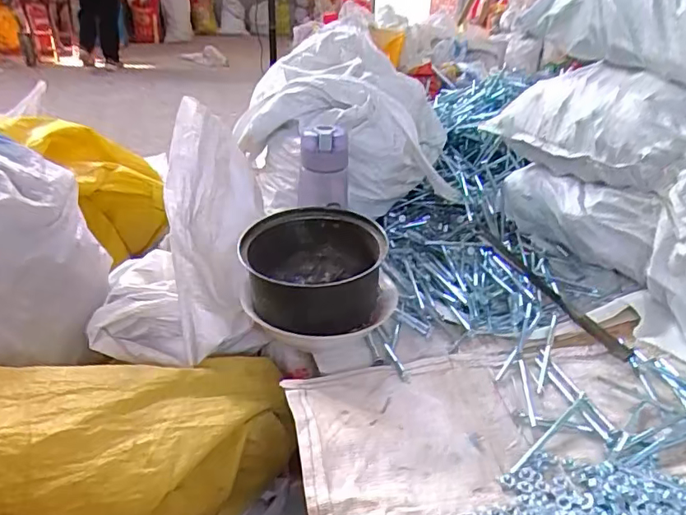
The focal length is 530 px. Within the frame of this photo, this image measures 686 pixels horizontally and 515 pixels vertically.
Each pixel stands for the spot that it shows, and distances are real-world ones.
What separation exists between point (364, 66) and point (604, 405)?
685 mm

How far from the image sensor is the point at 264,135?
0.94 metres

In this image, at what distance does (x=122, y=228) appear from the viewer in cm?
101.2

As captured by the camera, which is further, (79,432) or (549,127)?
(549,127)

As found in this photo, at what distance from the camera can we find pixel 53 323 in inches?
23.84

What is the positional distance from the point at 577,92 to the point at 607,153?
14.3cm

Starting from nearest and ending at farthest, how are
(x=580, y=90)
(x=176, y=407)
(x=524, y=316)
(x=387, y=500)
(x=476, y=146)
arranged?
(x=387, y=500), (x=176, y=407), (x=524, y=316), (x=580, y=90), (x=476, y=146)

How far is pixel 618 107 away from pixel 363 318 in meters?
0.49

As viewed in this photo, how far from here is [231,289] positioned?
2.456ft

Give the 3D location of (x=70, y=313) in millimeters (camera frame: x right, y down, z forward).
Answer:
(-315, 65, 614)

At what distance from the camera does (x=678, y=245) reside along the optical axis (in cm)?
69.5

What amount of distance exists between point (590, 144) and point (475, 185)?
288mm

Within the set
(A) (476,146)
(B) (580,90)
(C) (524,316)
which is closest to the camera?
(C) (524,316)

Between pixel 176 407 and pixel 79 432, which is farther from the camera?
pixel 176 407

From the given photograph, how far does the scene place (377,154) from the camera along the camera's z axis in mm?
891

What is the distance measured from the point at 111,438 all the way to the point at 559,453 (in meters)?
0.45

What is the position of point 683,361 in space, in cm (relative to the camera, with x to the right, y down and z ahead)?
(44.7, 13.7, 69.9)

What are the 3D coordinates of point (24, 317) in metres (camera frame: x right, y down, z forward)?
(-0.354, 0.067, 0.591)

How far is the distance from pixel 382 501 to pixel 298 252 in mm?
371

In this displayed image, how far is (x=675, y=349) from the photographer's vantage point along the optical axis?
0.73 metres

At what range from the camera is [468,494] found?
48.5 cm

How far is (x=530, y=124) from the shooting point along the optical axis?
94.2cm

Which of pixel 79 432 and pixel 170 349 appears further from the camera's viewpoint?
pixel 170 349
